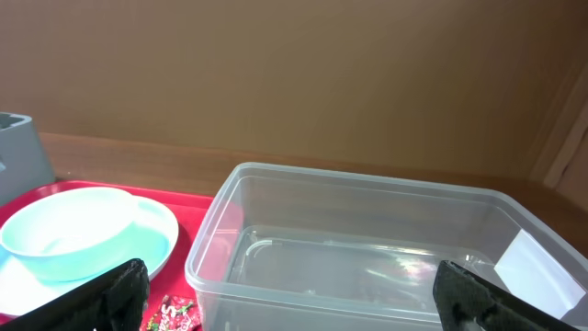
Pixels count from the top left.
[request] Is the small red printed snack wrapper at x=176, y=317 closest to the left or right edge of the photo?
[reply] left
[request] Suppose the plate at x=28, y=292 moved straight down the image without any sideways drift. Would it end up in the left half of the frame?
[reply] yes
